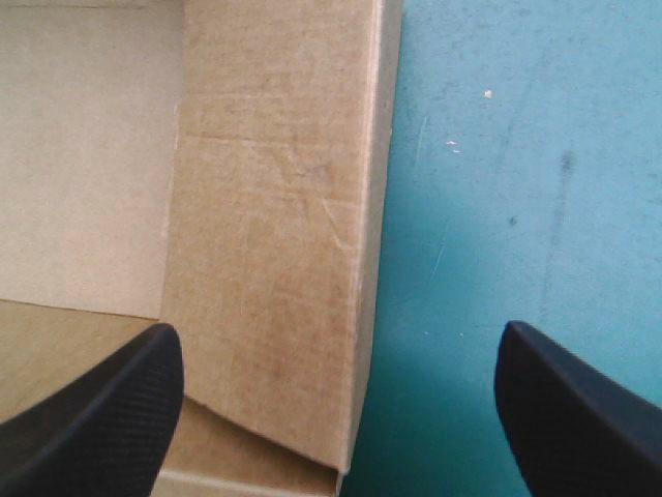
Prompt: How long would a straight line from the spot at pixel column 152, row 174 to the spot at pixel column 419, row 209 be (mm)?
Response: Looks like 149 millimeters.

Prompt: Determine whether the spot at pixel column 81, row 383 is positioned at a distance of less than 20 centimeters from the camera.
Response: Yep.

